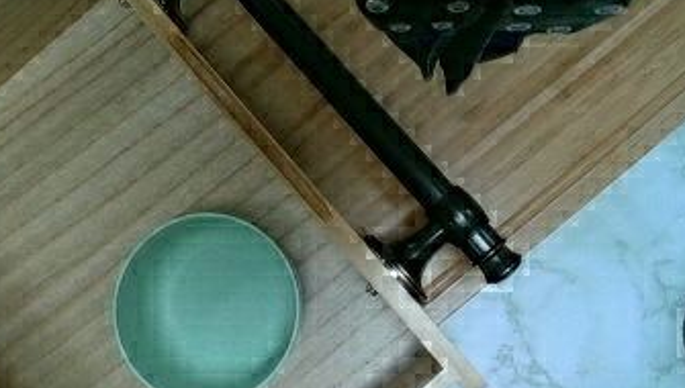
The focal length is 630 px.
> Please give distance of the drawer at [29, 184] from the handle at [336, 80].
Roughly 0.235 meters in a straight line.
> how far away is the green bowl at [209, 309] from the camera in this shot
Maybe 0.417 meters.
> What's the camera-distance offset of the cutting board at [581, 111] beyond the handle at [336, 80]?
Depth difference is 0.063 meters.
